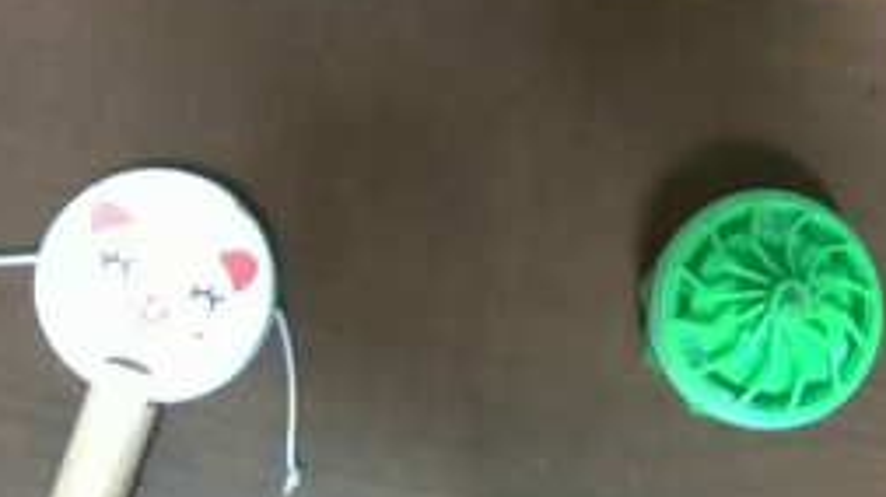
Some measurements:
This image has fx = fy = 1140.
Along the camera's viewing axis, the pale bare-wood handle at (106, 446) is 24.1 centimetres out.
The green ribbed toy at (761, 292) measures 5.1 centimetres across.
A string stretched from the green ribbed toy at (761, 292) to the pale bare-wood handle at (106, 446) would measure 14.3 centimetres.
